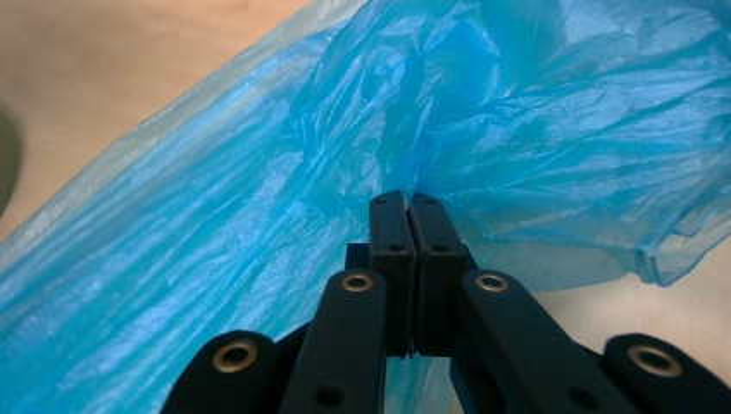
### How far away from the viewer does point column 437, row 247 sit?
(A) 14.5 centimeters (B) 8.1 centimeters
(B)

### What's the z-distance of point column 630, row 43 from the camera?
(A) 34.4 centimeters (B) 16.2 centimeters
(B)

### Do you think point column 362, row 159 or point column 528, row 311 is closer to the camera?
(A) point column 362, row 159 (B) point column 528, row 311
(B)

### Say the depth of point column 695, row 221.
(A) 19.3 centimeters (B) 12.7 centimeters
(B)

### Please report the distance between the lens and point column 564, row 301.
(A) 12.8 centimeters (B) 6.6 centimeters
(A)

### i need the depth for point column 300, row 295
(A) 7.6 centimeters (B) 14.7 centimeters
(B)

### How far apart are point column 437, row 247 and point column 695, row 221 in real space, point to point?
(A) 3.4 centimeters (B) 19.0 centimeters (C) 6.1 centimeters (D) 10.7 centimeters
(D)

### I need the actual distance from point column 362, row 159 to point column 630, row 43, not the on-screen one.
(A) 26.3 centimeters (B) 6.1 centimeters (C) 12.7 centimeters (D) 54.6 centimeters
(C)

